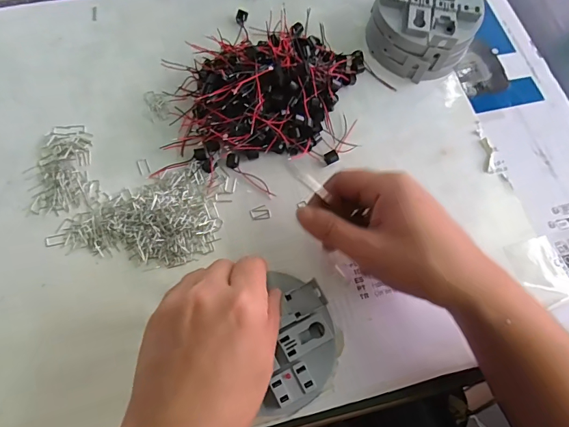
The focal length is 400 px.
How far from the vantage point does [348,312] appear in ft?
1.091

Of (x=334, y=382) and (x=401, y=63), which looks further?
(x=401, y=63)

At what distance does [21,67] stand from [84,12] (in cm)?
8.9

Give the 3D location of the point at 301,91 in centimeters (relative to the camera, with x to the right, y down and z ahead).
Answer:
(1.5, -11.1, 36.4)

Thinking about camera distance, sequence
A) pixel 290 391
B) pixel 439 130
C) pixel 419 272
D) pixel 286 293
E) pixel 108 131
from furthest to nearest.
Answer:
1. pixel 439 130
2. pixel 108 131
3. pixel 286 293
4. pixel 290 391
5. pixel 419 272

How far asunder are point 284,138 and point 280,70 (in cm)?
6.1

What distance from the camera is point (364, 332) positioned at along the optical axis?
1.076ft

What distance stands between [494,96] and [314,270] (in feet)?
0.871

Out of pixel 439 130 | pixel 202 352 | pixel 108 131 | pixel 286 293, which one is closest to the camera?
pixel 202 352

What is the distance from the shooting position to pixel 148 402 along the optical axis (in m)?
0.207

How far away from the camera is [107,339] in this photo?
0.994 ft

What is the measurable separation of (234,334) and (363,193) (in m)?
0.137

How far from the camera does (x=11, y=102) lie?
1.202ft

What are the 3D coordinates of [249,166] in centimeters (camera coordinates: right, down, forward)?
(-3.3, -4.3, 36.8)

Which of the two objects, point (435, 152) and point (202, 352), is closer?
point (202, 352)

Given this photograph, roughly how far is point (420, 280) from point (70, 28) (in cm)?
41.6

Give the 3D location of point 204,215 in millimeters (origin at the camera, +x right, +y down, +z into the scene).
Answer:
(-70, 2, 342)

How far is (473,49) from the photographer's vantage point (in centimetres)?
45.3

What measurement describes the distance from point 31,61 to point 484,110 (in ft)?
1.506

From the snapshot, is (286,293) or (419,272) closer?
(419,272)

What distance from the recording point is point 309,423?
305 mm

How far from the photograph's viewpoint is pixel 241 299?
0.214m

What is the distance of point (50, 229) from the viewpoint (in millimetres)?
326
